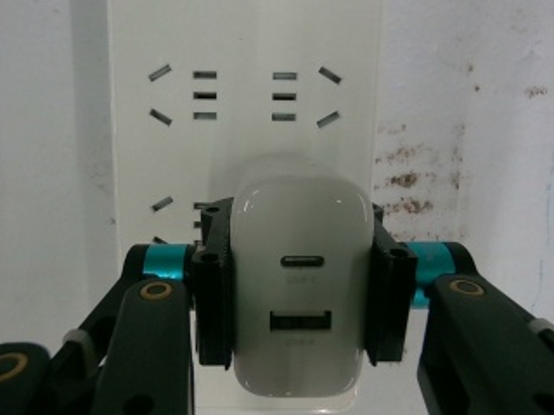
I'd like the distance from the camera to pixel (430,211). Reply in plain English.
The camera is separated from pixel (430,211) by 15.8cm.
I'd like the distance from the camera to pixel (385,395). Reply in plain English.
The camera is separated from pixel (385,395) by 17.0cm.
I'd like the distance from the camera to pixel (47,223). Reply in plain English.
The camera is separated from pixel (47,223) by 14.8cm.
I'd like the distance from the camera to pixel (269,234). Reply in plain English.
The camera is separated from pixel (269,234) by 8.0cm.
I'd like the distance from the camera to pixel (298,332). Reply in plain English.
The camera is separated from pixel (298,332) by 8.6cm.
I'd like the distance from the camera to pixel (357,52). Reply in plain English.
The camera is separated from pixel (357,52) by 11.8cm.
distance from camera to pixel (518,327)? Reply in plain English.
The estimated depth of pixel (518,327) from the camera is 6.3cm.
